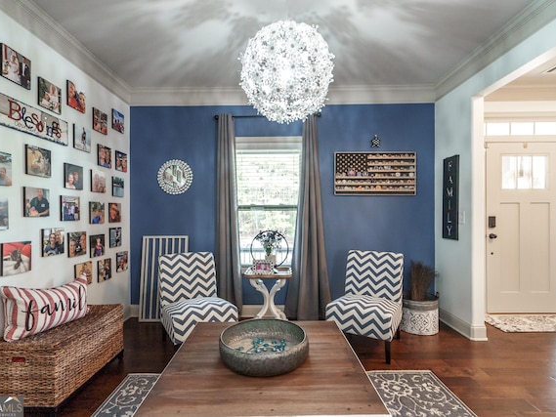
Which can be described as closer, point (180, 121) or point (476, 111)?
point (476, 111)

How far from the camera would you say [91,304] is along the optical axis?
10.3ft

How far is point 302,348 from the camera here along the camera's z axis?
5.24 feet

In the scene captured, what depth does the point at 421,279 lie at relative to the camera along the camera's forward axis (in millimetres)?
3524

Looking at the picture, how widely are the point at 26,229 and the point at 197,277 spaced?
158cm

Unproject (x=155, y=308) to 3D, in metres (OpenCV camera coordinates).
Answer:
(-1.46, 1.19, 3.84)

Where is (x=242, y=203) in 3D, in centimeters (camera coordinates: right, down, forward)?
(-44, -6, 406)

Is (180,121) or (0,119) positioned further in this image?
(180,121)

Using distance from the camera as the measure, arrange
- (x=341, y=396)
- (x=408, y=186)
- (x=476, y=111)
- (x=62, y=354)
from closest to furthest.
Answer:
1. (x=341, y=396)
2. (x=62, y=354)
3. (x=476, y=111)
4. (x=408, y=186)

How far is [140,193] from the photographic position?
3984mm

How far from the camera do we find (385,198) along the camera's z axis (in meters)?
3.98

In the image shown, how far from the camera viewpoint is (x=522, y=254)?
13.0 feet

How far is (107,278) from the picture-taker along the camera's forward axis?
346 cm

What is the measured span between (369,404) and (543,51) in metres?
2.67

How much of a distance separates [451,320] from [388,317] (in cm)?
131

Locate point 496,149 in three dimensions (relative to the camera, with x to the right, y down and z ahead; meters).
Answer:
(2.67, -0.72, 3.99)

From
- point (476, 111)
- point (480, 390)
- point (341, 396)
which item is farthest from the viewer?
point (476, 111)

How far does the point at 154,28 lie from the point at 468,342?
406cm

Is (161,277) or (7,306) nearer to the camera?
(7,306)

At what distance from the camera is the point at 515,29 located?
8.58 feet

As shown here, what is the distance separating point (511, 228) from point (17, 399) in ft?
16.1

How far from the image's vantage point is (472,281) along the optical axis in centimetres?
326

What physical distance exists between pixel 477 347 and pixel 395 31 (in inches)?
116
